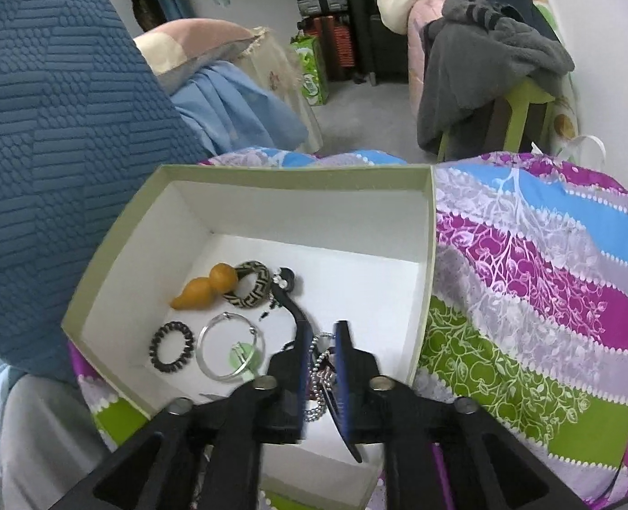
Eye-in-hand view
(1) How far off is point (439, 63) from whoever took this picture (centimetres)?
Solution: 53.6
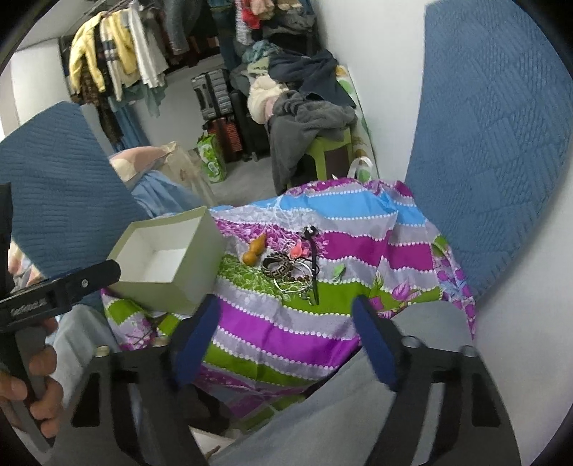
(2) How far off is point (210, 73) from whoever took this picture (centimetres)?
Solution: 121.5
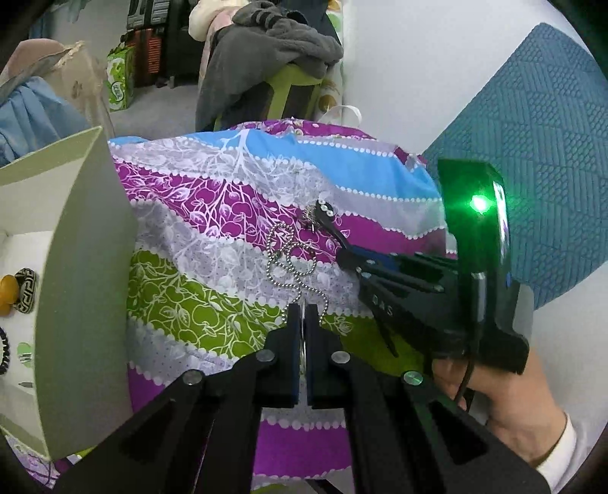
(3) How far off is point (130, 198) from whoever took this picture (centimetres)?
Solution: 16.2
